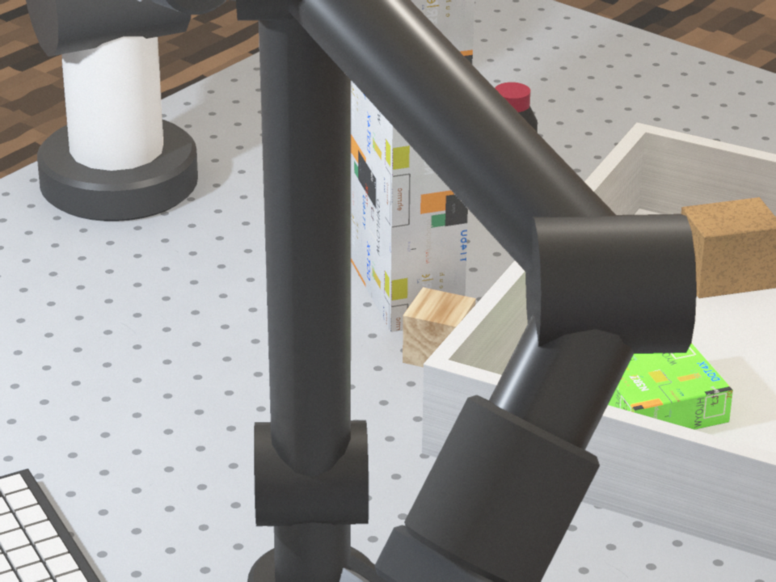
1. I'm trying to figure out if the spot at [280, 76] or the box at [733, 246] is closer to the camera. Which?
spot at [280, 76]
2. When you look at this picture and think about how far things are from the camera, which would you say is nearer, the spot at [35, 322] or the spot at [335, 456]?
spot at [335, 456]
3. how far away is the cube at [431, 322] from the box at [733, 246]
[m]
0.25
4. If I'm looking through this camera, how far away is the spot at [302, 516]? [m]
1.25
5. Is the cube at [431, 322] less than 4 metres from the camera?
yes
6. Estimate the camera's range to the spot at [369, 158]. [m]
1.59
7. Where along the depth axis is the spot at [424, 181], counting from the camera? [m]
1.55
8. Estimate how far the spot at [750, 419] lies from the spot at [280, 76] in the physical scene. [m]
0.57
